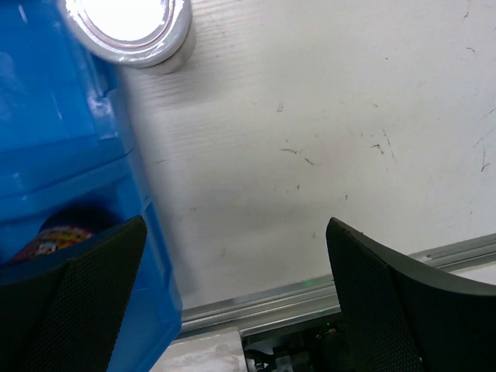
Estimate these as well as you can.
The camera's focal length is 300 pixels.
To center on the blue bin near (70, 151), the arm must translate left.
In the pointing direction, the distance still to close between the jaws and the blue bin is 5.0 centimeters.
